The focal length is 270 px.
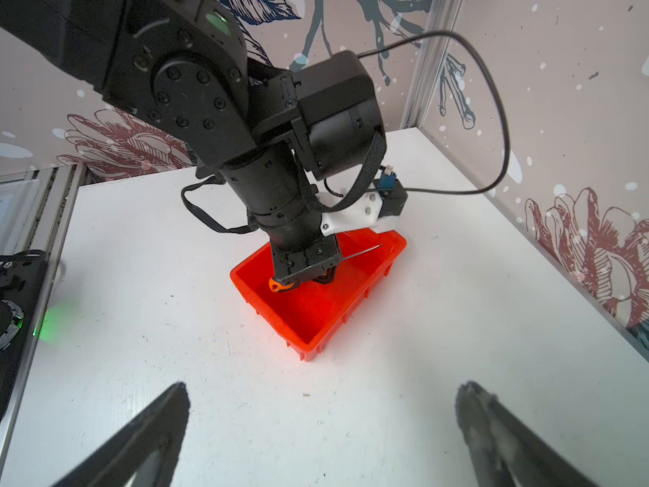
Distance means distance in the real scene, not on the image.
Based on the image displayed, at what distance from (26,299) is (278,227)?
362 mm

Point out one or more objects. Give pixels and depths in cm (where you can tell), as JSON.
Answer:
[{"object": "handle", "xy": [277, 284]}, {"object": "red bin", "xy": [341, 325]}, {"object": "white tabletop", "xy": [463, 337], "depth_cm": 35.3}]

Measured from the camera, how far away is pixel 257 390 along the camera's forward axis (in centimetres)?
30.6

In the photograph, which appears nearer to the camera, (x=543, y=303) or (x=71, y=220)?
(x=543, y=303)

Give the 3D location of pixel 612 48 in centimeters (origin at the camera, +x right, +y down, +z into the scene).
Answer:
(37.1, -23.6, 34.8)

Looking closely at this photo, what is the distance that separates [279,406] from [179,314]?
0.554 ft

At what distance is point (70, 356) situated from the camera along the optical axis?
31.8 cm

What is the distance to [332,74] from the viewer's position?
172mm

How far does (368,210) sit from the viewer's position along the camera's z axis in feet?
0.875

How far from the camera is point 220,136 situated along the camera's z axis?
15.9 cm

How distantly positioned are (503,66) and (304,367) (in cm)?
56.7

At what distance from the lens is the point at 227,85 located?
0.145 meters

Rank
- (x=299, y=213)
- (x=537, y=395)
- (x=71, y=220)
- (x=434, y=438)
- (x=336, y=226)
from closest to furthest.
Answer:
1. (x=299, y=213)
2. (x=336, y=226)
3. (x=434, y=438)
4. (x=537, y=395)
5. (x=71, y=220)

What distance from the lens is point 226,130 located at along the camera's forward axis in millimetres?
157

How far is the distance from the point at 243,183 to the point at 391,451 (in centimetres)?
28.1

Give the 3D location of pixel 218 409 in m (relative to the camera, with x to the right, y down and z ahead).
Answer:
(-0.113, 0.165, 0.293)

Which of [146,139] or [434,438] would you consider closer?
[434,438]

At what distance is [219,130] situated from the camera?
0.512 ft
